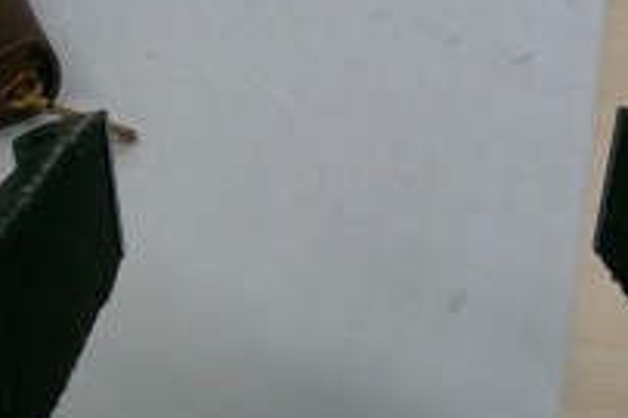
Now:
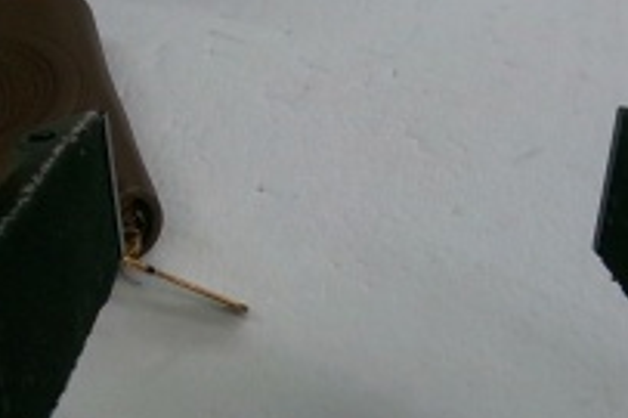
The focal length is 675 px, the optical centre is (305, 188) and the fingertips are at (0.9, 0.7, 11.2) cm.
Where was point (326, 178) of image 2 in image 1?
[207, 43]
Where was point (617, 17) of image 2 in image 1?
out of view
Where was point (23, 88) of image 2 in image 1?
out of view
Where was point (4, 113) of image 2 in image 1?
out of view
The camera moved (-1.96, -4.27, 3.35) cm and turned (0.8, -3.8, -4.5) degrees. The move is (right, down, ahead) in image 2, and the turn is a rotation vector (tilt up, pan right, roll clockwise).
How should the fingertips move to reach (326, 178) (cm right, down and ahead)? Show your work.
In image 1: (207, 43)
Lens distortion: small
Without the rotation = (207, 43) rotated by (-0.8, 3.8, 4.5) degrees = (264, 48)
Shift in y = 48 - 178 = -130 px
Pixels from centre = 48 - 188 = -140 px
Depth = (focal length × move down - pixels from centre × move ahead) / shift = (675 × (-4.27) - (-140) × 3.35) / (-130) = (-2882.25 - (-469)) / (-130) = -2413.25 / (-130) = 18.6 cm
Right of the camera = (x - centre x) × depth / focal length = (326 - 305) × 18.6 / 675 = 0.6 cm
Down from the camera = (y - centre y) × depth / focal length = (178 - 188) × 18.6 / 675 = -0.3 cm
From the fingertips = (right, down, depth) - fingertips = (0.6, -0.3, 18.6) - (0.9, 0.7, 11.2) = (-0.3, -1.0, 7.4) cm
If I closed now, would that point be between the fingertips? no
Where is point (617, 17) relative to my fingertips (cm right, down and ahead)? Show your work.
In image 1: out of view, so can't triangulate
Depth ≈ 23.9 cm
Right of the camera = (x - centre x) × depth / focal length = (617 - 305) × 23.9 / 675 = 11.0 cm
Down from the camera = (y - centre y) × depth / focal length = (17 - 188) × 23.9 / 675 = -6.1 cm
From the fingertips = (right, down, depth) - fingertips = (11.0, -6.1, 23.9) - (0.9, 0.7, 11.2) = (10.1, -6.8, 12.7) cm
If I closed now, would that point be between the fingertips? no
